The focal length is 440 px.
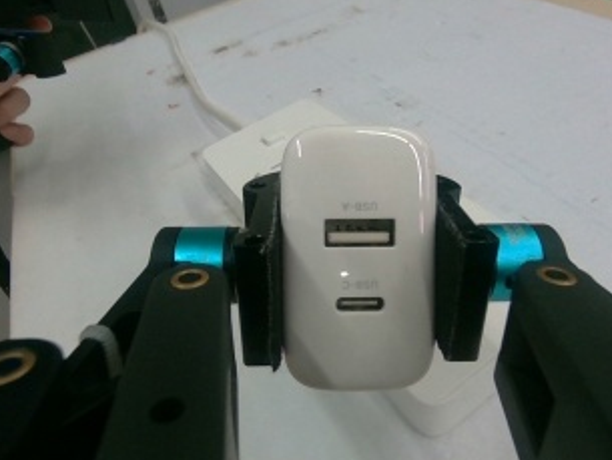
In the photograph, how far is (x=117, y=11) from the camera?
306mm

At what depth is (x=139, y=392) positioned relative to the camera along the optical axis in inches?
2.11

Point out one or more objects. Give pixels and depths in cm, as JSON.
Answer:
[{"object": "white USB charger", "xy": [356, 256], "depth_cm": 9.4}]

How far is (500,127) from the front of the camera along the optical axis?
0.292 metres

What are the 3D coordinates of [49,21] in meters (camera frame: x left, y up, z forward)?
(0.179, 0.146, 0.305)

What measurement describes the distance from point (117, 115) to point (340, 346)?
0.390 metres

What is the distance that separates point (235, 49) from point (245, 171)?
266mm

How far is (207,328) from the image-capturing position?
2.54 inches

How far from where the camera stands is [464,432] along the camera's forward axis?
16.6cm

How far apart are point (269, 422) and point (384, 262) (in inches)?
4.77

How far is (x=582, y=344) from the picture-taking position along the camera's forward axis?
2.36 inches

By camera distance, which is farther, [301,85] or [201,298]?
[301,85]

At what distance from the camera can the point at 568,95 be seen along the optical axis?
0.303 metres

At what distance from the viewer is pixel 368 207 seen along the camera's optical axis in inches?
3.71

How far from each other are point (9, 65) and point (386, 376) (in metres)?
0.298

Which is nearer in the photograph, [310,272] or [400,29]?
[310,272]

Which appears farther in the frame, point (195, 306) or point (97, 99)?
point (97, 99)

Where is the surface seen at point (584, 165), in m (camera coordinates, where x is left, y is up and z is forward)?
(-0.164, 0.038, 0.252)
